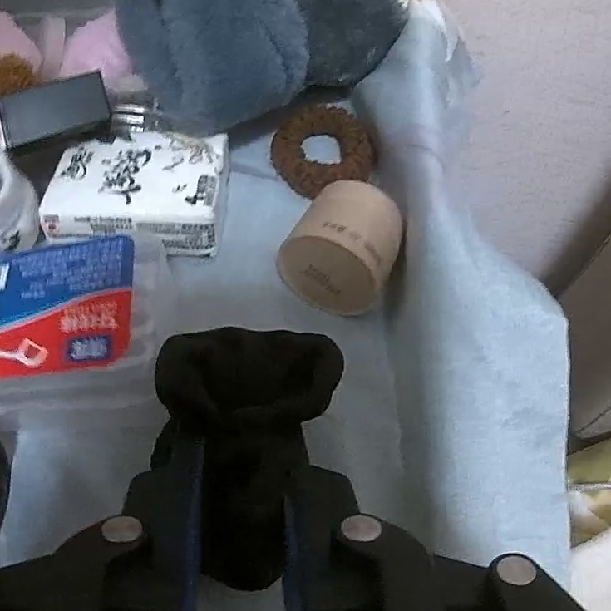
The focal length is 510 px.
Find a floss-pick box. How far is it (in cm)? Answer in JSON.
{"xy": [36, 311], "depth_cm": 12.6}
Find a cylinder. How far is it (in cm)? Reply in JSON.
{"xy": [340, 257], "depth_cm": 14.3}
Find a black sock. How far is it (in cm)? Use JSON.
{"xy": [244, 398], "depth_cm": 11.2}
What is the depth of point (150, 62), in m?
0.17
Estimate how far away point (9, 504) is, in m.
0.13
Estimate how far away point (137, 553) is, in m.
0.07
